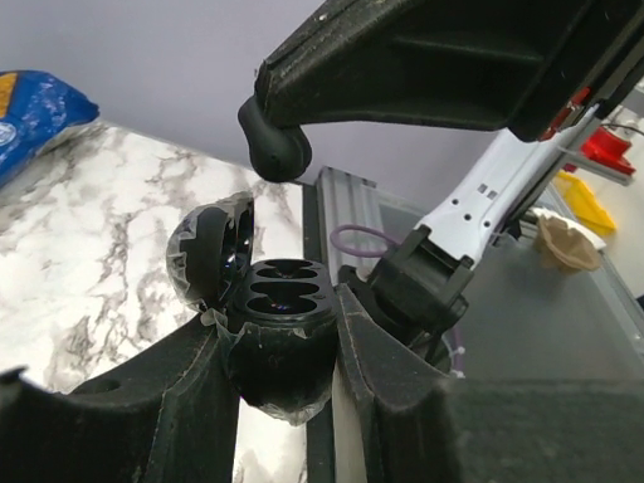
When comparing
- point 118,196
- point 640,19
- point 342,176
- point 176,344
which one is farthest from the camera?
point 342,176

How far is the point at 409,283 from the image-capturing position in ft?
1.441

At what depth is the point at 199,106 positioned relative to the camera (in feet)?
2.181

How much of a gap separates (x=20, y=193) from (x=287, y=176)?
47.1 centimetres

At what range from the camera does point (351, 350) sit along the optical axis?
3.61 inches

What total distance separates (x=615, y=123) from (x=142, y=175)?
3.988 ft

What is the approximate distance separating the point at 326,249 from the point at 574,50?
0.499 meters

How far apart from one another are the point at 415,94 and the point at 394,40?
0.024 metres

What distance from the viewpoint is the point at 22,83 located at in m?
0.493

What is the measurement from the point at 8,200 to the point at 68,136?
105 mm

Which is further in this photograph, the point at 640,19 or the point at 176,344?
the point at 640,19

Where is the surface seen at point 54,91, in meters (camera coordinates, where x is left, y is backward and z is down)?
(0.279, -0.500, -0.157)

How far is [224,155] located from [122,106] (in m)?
0.153

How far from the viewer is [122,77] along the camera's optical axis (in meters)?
0.632

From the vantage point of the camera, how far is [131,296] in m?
0.461

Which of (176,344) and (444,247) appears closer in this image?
(176,344)

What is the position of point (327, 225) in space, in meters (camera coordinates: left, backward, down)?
(-0.007, -0.660, -0.021)

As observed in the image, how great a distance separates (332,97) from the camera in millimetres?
130

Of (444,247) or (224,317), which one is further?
(444,247)

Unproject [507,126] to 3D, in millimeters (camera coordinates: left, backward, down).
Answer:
(-59, -158, -37)

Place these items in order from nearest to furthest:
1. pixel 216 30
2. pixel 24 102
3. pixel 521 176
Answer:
pixel 521 176 < pixel 24 102 < pixel 216 30

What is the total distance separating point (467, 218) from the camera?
443 mm

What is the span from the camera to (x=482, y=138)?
0.731m
